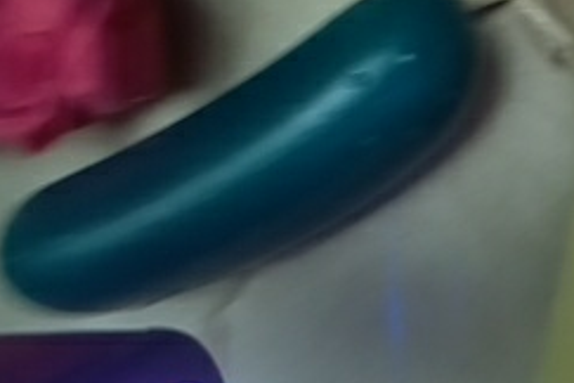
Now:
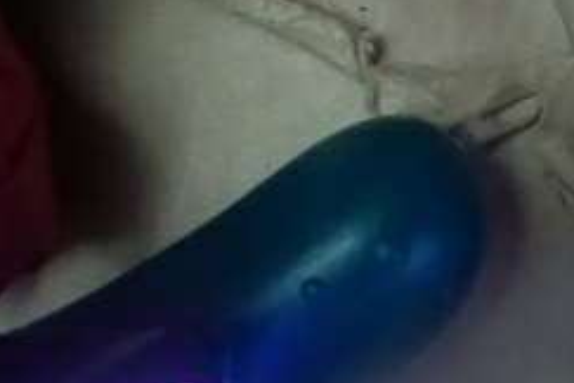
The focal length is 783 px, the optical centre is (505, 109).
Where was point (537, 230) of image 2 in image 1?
[519, 86]
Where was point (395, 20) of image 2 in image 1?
out of view
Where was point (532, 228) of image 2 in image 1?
[516, 84]
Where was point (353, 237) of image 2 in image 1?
[383, 51]
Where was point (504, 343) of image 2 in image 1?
[493, 169]
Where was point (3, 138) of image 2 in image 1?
out of view
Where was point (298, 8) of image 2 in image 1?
out of view
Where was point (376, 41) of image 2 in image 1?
out of view
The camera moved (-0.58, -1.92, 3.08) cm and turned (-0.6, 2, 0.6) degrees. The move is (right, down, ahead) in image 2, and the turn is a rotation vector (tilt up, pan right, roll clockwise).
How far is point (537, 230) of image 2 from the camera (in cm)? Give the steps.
Same point in image 1: (519, 86)
Lens distortion: small
Without the rotation = (519, 86) rotated by (0.6, -2, -0.6) degrees = (491, 78)
Shift in y = 78 - 230 = -152 px
Pixels from centre = 78 - 109 = -31 px
Depth = (focal length · move down - pixels from centre · move ahead) / shift = (783 · (-1.92) - (-31) · 3.08) / (-152) = (-1503.36 - (-95.48)) / (-152) = -1407.88 / (-152) = 9.3 cm
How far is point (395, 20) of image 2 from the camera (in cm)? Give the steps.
Same point in image 1: out of view, so can't triangulate
Estimated depth ≈ 9.2 cm
